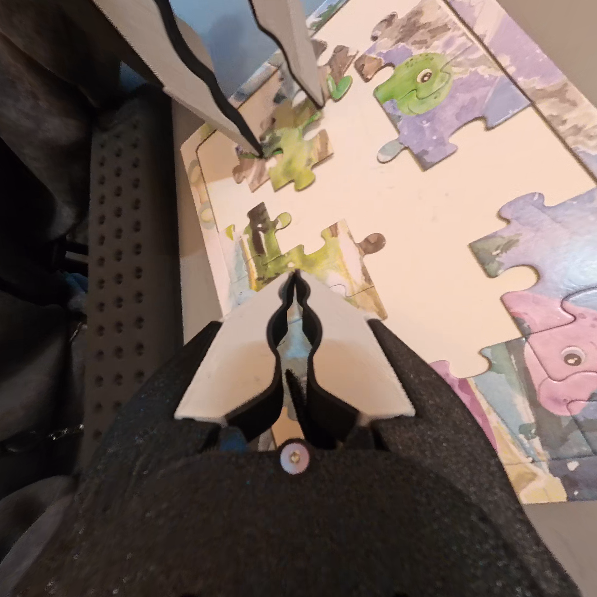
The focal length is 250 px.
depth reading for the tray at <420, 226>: 13.0 cm
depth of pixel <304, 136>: 17.0 cm
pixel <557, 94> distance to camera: 10.8 cm
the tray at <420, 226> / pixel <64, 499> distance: 31.9 cm
